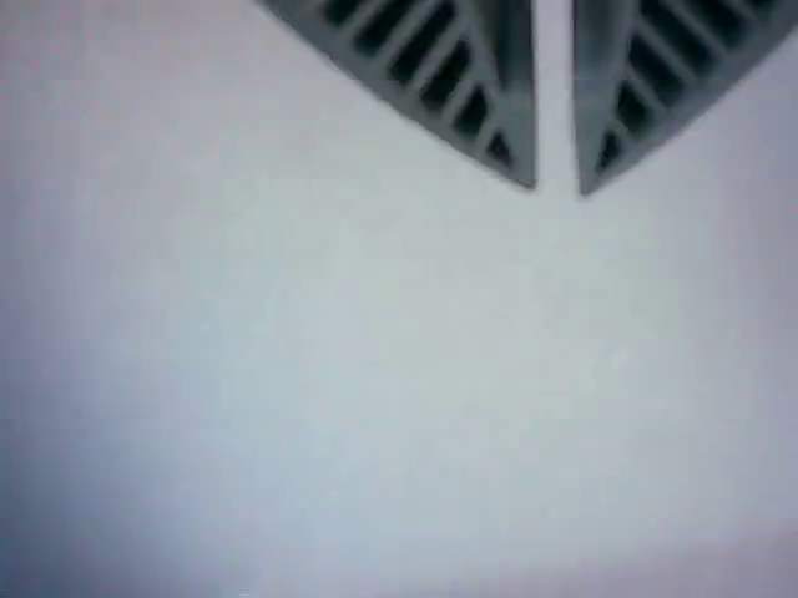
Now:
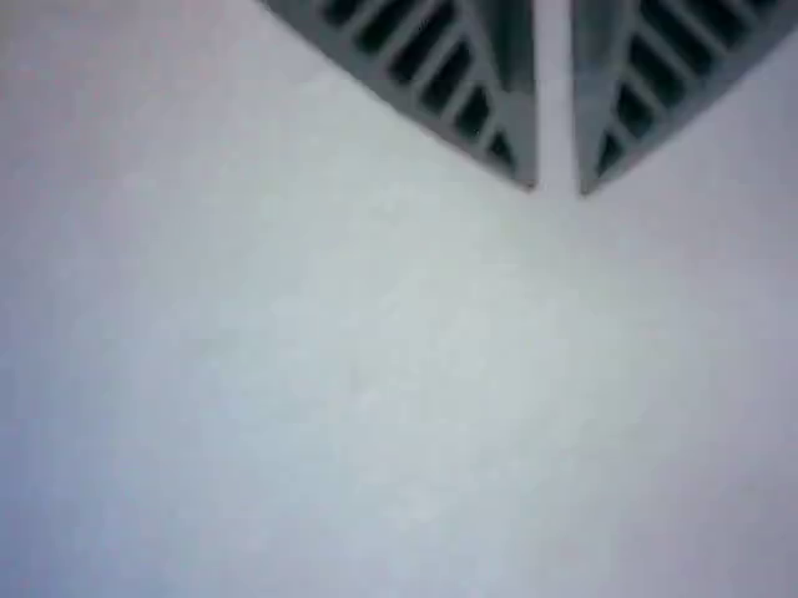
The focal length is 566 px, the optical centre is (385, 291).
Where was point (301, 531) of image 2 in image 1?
[352, 496]
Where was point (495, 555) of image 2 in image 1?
[446, 489]
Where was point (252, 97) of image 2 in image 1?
[281, 276]
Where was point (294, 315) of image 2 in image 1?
[328, 391]
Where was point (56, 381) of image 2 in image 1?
[216, 447]
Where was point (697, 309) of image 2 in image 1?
[527, 351]
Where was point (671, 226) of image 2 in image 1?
[509, 309]
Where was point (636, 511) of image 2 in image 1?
[509, 456]
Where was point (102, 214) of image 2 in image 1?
[217, 356]
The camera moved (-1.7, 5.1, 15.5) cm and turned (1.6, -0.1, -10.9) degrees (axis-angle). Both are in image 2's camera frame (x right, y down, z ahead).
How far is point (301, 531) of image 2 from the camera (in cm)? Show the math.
In image 1: (352, 496)
Lens distortion: small
With the camera's turn undone = (352, 496) rotated by (-1.6, 0.1, 10.9) degrees = (313, 504)
Disparity in y = 504 − 531 = -27 px
Pixels from centre = 504 − 291 = 213 px
Depth = (focal length × move down − pixels from centre × move ahead) ÷ disparity = (566 × 5.1 − 213 × 15.5) ÷ (-27) = (2886.6 − 3301.5) ÷ (-27) = -414.9 ÷ (-27) = 15.4 cm
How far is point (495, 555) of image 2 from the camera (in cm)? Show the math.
In image 1: (446, 489)
Lens distortion: small
With the camera's turn undone = (446, 489) rotated by (-1.6, 0.1, 10.9) degrees = (407, 515)
Disparity in x = 407 − 495 = -88 px
Pixels from centre = 407 − 385 = 22 px
Depth = (focal length × move right − pixels from centre × move ahead) ÷ disparity = (566 × (-1.7) − 22 × 15.5) ÷ (-88) = (-962.2 − 341) ÷ (-88) = -1303.2 ÷ (-88) = 14.8 cm
